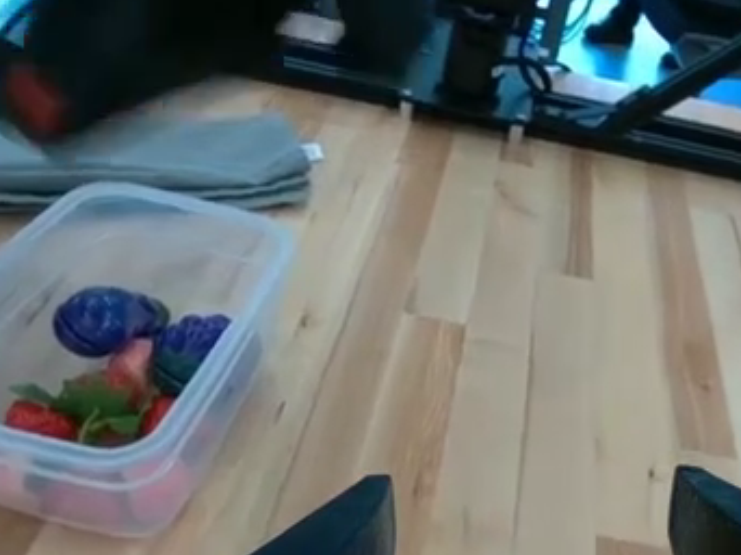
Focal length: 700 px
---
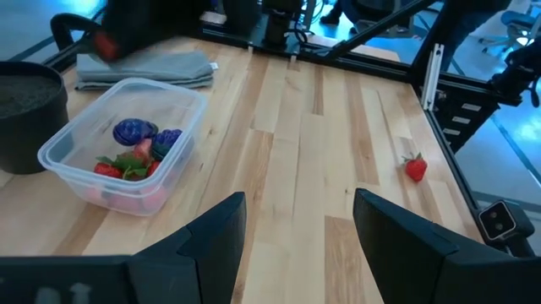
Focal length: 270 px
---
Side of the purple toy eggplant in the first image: left.
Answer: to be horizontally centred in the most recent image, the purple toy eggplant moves right.
